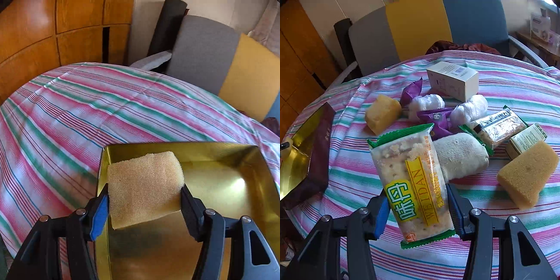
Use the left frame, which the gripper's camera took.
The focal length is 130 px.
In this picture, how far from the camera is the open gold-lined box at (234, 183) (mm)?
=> Depth: 180 mm.
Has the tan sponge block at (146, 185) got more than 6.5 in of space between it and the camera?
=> no
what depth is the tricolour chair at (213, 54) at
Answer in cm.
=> It's 58.7 cm away.
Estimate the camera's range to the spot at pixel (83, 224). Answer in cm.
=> 6.0 cm, roughly.
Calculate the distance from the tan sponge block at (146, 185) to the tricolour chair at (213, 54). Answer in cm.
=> That's roughly 85.9 cm.
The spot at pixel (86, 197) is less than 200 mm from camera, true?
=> yes
